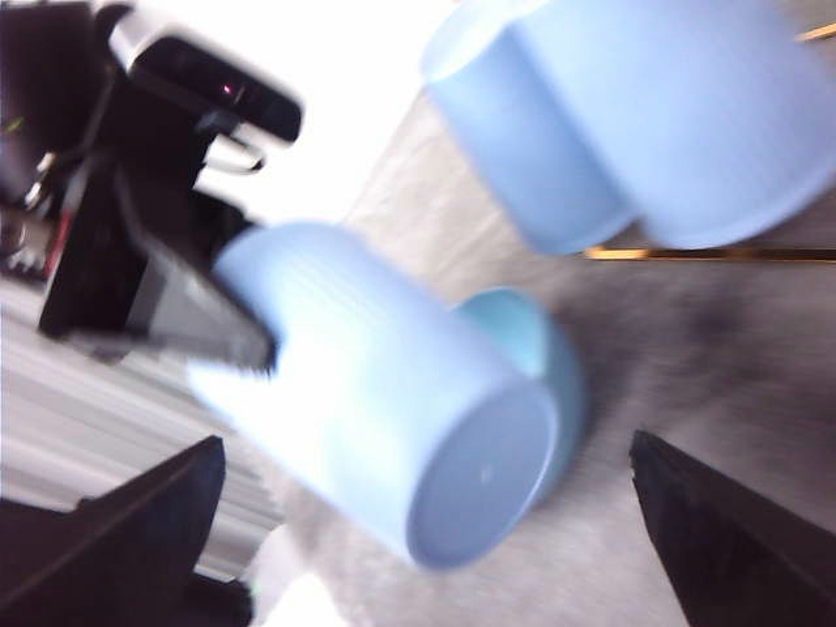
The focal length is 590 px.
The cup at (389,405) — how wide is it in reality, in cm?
Around 6.2 cm
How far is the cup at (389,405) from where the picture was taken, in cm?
Around 14.3 cm
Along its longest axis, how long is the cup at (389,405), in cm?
Around 11.4 cm
